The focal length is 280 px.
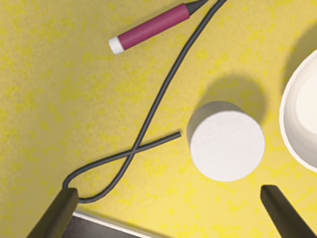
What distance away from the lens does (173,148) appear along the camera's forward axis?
25.1 centimetres

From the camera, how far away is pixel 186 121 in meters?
0.24

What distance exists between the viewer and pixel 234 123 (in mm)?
204

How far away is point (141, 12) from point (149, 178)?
146 millimetres

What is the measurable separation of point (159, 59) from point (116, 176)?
0.11m

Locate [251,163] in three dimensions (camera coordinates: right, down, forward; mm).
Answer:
(72, 35, 212)

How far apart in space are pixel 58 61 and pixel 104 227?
0.513 ft

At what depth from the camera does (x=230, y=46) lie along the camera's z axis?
227 millimetres

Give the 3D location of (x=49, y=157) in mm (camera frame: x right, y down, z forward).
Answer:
(-98, 35, 255)

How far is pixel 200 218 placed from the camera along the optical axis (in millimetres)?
270

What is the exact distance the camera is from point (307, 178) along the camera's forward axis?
25.7cm

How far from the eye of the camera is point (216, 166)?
0.21 m

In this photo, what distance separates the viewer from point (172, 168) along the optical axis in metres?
0.26

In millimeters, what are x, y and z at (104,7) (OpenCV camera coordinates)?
(-43, -89, 221)

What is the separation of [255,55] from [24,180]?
0.24m

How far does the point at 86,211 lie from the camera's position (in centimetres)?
26.9
